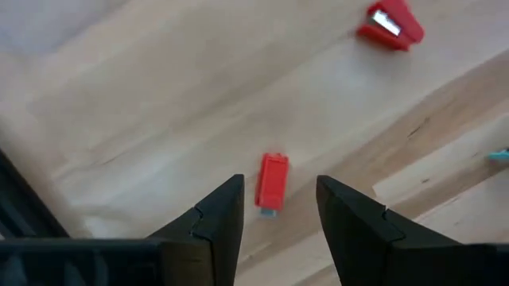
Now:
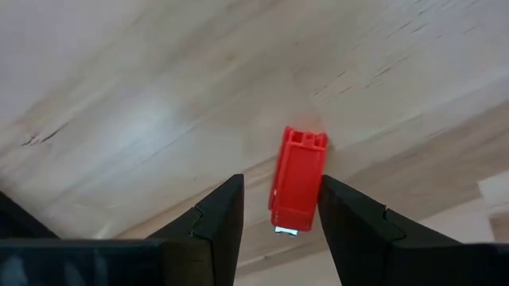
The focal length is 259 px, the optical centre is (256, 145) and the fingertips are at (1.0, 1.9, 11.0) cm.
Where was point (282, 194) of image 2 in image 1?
[266, 188]
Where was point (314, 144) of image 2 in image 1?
[283, 159]
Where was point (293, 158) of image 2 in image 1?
[269, 167]
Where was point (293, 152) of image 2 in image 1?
[270, 163]
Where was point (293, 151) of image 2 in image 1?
[270, 163]
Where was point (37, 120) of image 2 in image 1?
[103, 150]
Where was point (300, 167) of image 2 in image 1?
[275, 171]
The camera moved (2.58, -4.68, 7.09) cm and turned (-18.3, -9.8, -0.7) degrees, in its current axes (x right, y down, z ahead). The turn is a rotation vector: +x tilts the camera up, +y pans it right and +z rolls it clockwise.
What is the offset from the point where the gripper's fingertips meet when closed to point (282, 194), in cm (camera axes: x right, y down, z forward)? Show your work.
Match in image 1: (266, 188)
Lens distortion: small
Corrected for the turn = (266, 188) rotated by (18.3, 9.8, 0.7) degrees = (311, 105)
Shift in y = 105 − 194 = -89 px
Pixels from centre = 105 − 145 = -40 px
Depth = (focal length × move down − pixels from centre × move ahead) / shift = (259 × (-4.68) − (-40) × 7.09) / (-89) = (-1212.12 − (-283.6)) / (-89) = -928.52 / (-89) = 10.4 cm
Right of the camera = (x − centre x) × depth / focal length = (282 − 256) × 10.4 / 259 = 1.0 cm
Down from the camera = (y − centre y) × depth / focal length = (194 − 145) × 10.4 / 259 = 2.0 cm
From the fingertips = (right, down, depth) − fingertips = (1.0, 2.0, 10.4) − (1.0, 1.9, 11.0) = (0.0, 0.1, -0.6) cm
Between the fingers? yes
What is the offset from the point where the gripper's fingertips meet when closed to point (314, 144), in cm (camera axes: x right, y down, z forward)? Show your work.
Match in image 1: (283, 159)
Lens distortion: small
Corrected for the turn = (283, 159) rotated by (18.3, 9.8, 0.7) degrees = (332, 74)
Shift in y = 74 − 144 = -70 px
Pixels from centre = 74 − 145 = -71 px
Depth = (focal length × move down − pixels from centre × move ahead) / shift = (259 × (-4.68) − (-71) × 7.09) / (-70) = (-1212.12 − (-503.39)) / (-70) = -708.73 / (-70) = 10.1 cm
Right of the camera = (x − centre x) × depth / focal length = (314 − 256) × 10.1 / 259 = 2.3 cm
Down from the camera = (y − centre y) × depth / focal length = (144 − 145) × 10.1 / 259 = 0.0 cm
From the fingertips = (right, down, depth) − fingertips = (2.3, 0.0, 10.1) − (1.0, 1.9, 11.0) = (1.3, -1.9, -0.9) cm
Between the fingers? no
